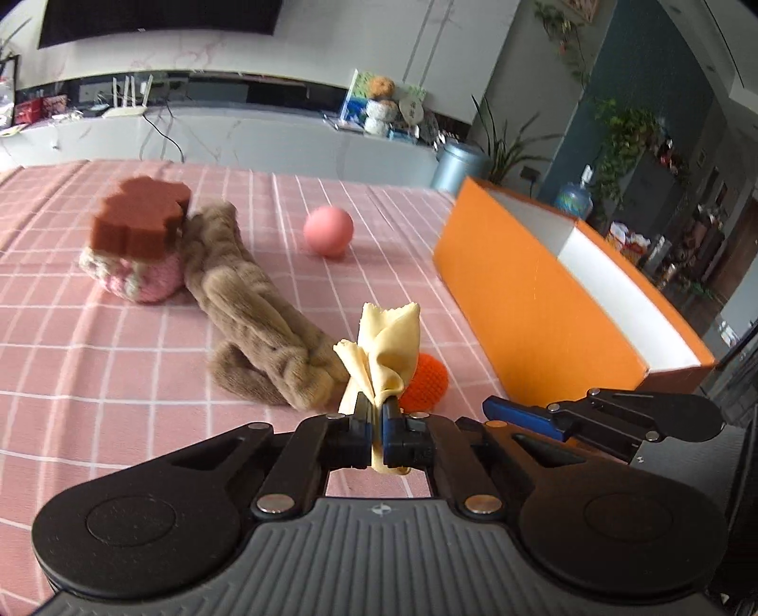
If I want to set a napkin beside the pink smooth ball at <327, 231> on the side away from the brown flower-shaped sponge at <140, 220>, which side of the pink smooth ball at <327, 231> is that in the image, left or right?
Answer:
right
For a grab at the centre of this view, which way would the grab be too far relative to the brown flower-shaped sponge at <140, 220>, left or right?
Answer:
right
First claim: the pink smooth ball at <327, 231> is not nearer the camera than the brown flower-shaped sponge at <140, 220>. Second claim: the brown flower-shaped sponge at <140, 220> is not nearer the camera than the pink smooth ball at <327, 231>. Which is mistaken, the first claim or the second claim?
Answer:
the second claim
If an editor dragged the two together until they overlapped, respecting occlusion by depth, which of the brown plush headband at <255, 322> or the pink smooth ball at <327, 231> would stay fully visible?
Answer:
the brown plush headband
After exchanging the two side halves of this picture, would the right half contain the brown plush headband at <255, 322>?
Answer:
yes
